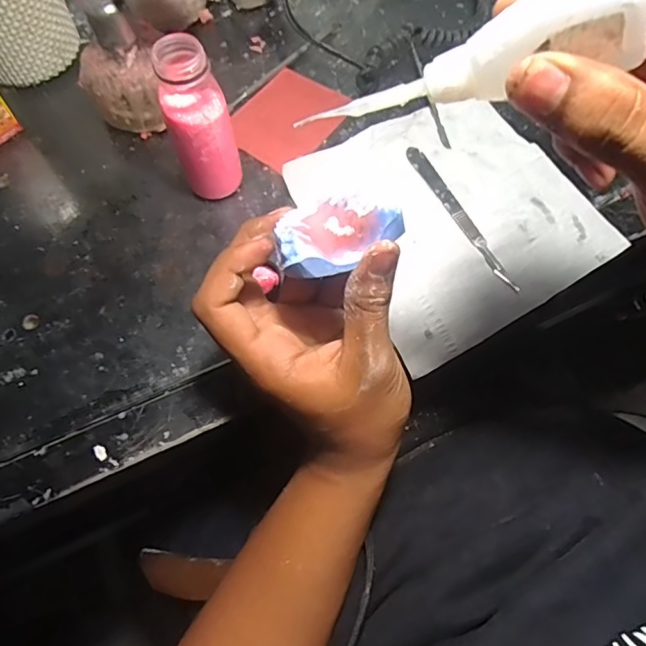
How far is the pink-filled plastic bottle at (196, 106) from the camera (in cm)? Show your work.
Edges: (171, 33), (223, 198)
Real size ≈ 11.4 cm
Apparent size = √((223 − 171)² + (198 − 33)²) = 173 px
Focal length ≈ 500 px
Depth = focal length × real size / apparent size = 500 × 11.4 / 173 = 32.9 cm
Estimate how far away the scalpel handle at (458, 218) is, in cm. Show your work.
Edges: (408, 147), (517, 292)
Real size ≈ 13.2 cm
Apparent size = √((517 − 408)² + (292 − 147)²) = 181 px
Depth = focal length × real size / apparent size = 500 × 13.2 / 181 = 36.5 cm
